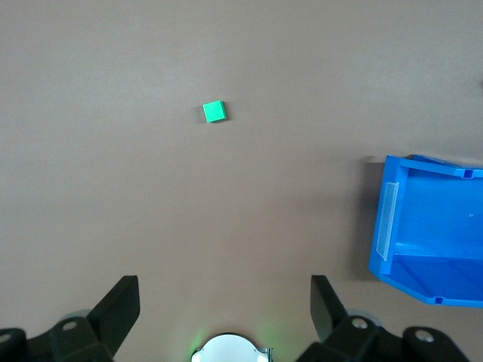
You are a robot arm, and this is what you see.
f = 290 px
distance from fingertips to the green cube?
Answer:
44.2 centimetres
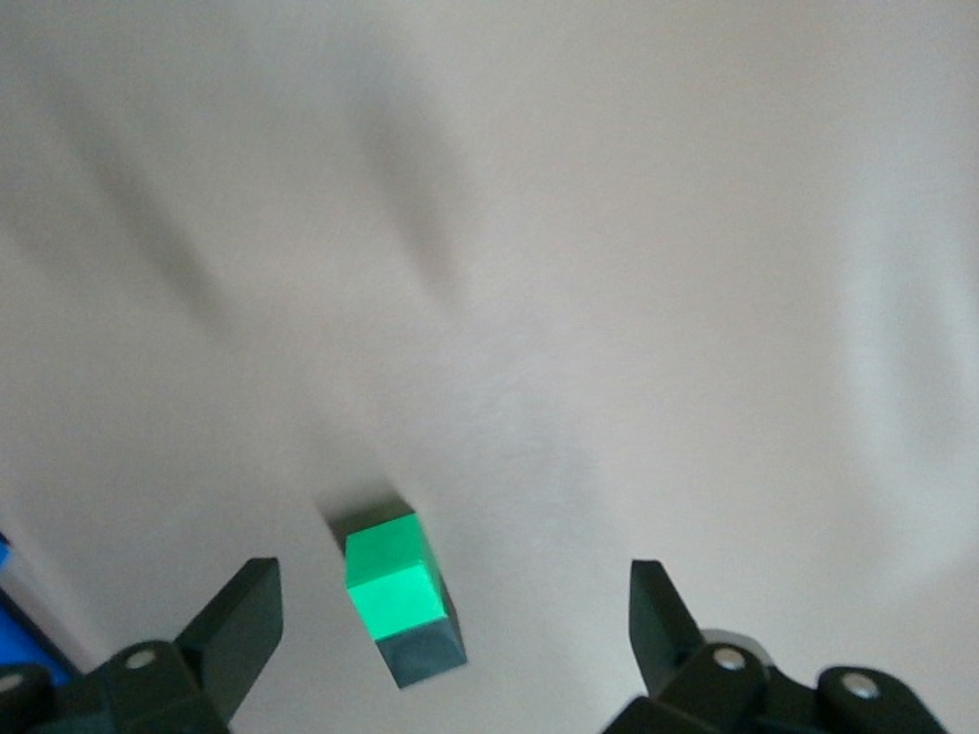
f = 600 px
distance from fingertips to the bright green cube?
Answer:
7.5 centimetres
